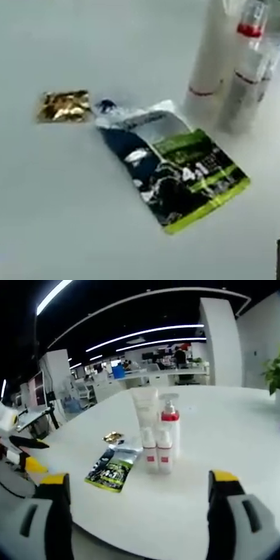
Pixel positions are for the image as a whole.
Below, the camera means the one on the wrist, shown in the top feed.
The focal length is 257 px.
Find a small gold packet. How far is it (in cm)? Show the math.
Position in the image: (63, 106)
Edge pixels: (40, 106), (91, 106)
Apparent span = 91 - 40 = 51 px
Actual span ~ 6.8 cm
Distance = focal length * actual span / apparent span = 257 * 6.8 / 51 = 34.3 cm
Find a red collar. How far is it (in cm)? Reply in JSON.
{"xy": [250, 31], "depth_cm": 28.4}
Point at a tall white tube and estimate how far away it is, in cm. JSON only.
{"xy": [210, 38], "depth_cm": 27.5}
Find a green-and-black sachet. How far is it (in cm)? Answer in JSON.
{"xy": [175, 165], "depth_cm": 27.1}
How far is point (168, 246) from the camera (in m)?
0.21
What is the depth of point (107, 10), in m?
0.67
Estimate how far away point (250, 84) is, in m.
0.27
